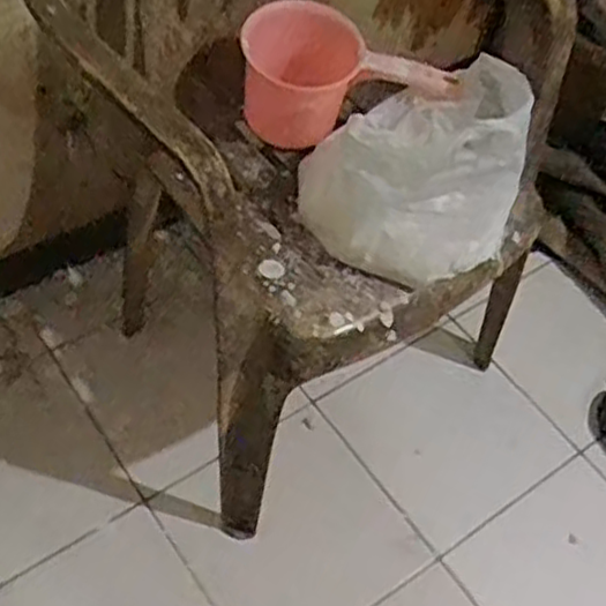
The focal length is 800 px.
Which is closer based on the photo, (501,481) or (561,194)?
(501,481)

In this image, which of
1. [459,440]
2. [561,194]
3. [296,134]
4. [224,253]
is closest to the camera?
[224,253]

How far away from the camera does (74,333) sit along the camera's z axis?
1.334 metres

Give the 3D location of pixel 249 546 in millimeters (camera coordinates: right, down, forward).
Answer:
(-77, 352, 1148)

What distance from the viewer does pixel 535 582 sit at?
46.84 inches

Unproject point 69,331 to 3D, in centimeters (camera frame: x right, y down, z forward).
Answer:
(-39.0, 4.8, 133.4)

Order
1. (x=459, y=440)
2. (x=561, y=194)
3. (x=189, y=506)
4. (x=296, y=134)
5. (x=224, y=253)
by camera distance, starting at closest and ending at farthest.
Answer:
1. (x=224, y=253)
2. (x=296, y=134)
3. (x=189, y=506)
4. (x=459, y=440)
5. (x=561, y=194)

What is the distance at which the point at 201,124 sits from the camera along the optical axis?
1025mm

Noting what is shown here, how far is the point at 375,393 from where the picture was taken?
1.295m

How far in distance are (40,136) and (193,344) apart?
0.394 m

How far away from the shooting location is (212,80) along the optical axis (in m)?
1.006

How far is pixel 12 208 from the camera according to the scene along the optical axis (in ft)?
4.056

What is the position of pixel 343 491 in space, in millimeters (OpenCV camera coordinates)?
(62, 287, 1217)

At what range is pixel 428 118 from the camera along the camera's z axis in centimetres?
97.4

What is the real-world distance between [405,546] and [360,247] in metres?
0.522

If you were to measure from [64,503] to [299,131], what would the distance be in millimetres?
629

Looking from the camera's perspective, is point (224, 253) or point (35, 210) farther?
point (35, 210)

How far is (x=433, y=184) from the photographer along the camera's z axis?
0.870 m

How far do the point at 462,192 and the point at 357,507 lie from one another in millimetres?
543

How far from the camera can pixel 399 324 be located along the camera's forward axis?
896 mm

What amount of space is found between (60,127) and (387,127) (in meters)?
0.481

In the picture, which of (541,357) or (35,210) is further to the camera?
(541,357)

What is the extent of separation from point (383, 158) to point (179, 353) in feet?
1.933
